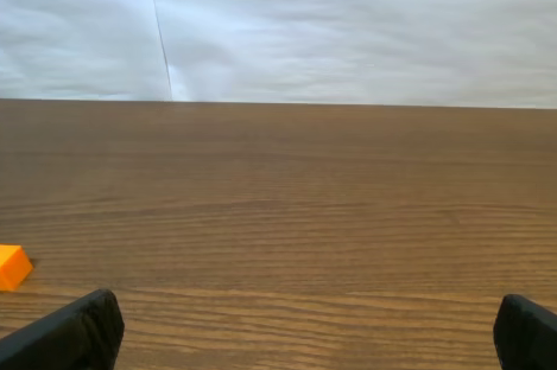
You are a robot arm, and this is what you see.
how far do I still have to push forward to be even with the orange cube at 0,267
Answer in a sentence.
The approach-axis offset between the TCP and the orange cube at 0,267 is 13.4 cm.
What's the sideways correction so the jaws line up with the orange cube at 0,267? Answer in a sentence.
In the left-right direction, the orange cube at 0,267 is displaced from the claw by 24.8 cm left.
